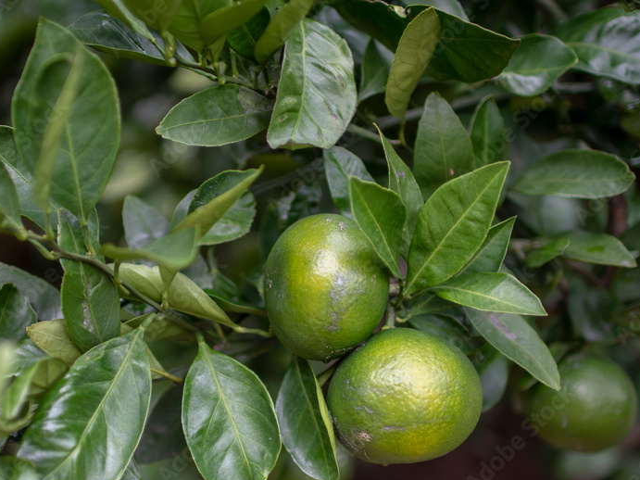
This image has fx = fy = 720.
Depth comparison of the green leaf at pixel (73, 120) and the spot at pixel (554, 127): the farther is the spot at pixel (554, 127).
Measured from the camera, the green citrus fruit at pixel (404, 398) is 284 mm away.
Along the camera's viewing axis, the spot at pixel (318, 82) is 300 mm out.
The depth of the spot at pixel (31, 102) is 240 mm.
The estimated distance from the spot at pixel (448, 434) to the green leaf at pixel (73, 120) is 188 mm.
